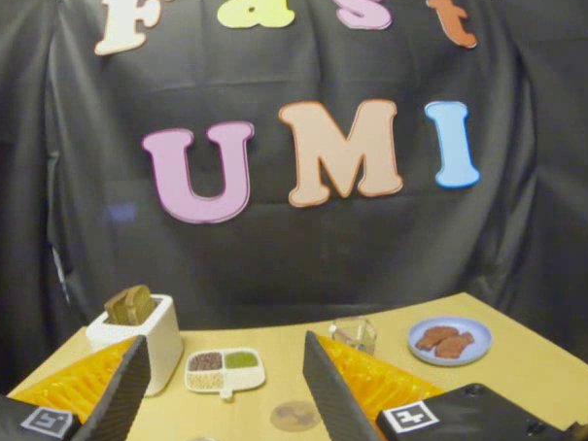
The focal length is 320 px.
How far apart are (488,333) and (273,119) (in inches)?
31.09

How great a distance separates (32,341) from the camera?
578 millimetres

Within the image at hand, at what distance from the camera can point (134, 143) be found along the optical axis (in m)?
0.739

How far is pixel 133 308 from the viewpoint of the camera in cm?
47.5

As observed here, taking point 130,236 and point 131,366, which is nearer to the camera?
point 131,366

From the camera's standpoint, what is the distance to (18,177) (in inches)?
23.25

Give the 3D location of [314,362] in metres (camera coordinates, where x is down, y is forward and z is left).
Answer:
(0.072, 0.129, -0.012)

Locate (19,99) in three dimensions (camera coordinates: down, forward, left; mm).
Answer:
(-385, 559, 719)

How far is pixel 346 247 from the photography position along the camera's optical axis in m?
0.863

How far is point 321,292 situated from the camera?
0.875 meters

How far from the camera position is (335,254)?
86.1cm

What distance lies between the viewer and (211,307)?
83.4 cm

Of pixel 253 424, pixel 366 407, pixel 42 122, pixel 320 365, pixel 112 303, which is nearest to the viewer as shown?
pixel 366 407

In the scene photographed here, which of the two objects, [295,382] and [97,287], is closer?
[295,382]

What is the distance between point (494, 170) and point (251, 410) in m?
1.027

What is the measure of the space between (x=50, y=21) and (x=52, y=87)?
11.98 inches

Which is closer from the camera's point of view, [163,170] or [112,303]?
[112,303]

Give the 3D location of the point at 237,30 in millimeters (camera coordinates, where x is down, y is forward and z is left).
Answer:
(-611, 734, 130)

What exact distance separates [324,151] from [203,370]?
0.651m

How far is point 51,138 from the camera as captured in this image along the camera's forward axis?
68.0cm

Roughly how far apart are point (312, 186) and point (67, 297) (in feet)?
2.581

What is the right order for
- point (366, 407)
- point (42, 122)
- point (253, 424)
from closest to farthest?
point (366, 407), point (253, 424), point (42, 122)

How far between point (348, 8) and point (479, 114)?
1.870 ft
